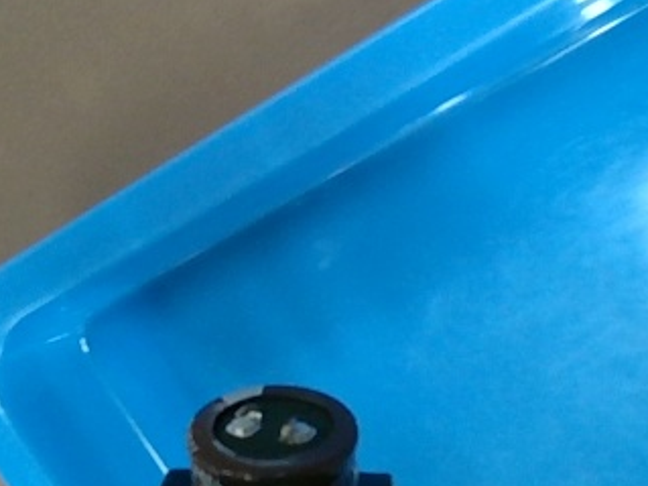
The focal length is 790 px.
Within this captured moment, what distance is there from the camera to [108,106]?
209 mm

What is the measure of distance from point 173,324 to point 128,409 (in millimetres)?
31

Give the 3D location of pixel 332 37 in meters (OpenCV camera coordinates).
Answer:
(0.002, -0.050, 0.193)

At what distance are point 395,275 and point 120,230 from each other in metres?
0.070

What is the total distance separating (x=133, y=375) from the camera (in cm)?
22.4

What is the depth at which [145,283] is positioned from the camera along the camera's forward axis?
215 millimetres

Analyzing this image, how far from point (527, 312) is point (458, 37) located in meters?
0.077

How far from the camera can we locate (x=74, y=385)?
221 mm

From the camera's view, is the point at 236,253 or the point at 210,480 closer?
the point at 210,480

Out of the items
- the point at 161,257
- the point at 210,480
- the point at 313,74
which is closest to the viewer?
the point at 210,480

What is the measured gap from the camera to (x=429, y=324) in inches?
8.12

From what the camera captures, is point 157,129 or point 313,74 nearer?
point 313,74

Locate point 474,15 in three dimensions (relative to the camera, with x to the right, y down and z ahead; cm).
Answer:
(3.0, -4.5, 15.7)

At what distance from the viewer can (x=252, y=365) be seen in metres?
0.219

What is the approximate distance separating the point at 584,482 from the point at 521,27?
124 millimetres

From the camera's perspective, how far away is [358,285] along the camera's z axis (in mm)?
206

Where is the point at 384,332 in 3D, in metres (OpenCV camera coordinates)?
(0.016, 0.024, 0.209)

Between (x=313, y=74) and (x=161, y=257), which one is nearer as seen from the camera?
(x=313, y=74)

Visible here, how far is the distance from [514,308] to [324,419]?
7.8 cm

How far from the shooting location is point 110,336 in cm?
22.1

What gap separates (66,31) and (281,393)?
0.117 m

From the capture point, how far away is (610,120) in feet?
0.602

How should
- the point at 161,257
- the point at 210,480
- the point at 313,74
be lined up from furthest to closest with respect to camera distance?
the point at 161,257 → the point at 313,74 → the point at 210,480
